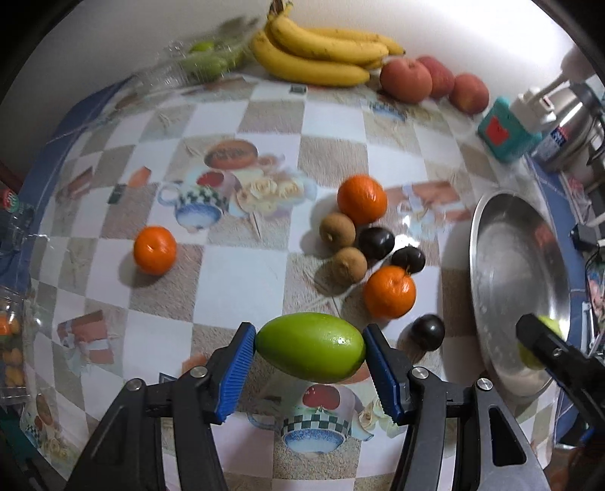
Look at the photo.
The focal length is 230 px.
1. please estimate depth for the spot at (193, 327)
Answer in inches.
6.1 in
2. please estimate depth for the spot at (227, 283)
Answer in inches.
6.5 in
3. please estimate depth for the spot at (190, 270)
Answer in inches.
6.6 in
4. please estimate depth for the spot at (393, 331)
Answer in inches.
6.5 in
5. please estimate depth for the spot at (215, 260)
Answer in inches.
6.7 in
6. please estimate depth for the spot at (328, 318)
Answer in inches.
4.3 in
